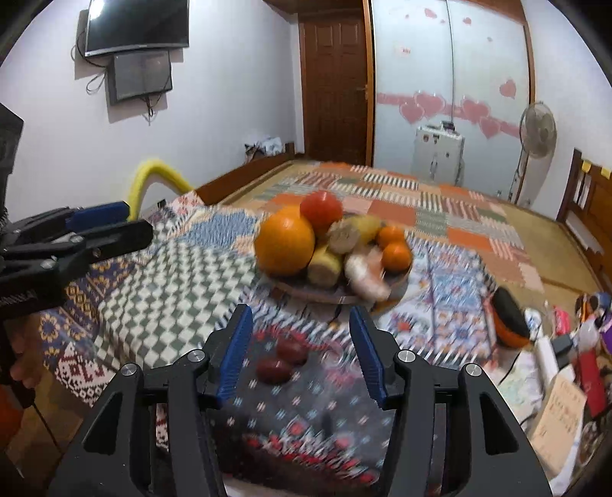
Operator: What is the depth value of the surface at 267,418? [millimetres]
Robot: About 145 mm.
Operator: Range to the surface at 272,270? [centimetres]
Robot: The depth is 23.8 cm.
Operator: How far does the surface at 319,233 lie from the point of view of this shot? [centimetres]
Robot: The surface at 319,233 sits about 25.2 cm away.
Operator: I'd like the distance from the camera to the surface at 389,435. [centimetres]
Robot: About 12.7 cm.
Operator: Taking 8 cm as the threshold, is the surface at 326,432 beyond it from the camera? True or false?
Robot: True.
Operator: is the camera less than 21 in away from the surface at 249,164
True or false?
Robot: False.
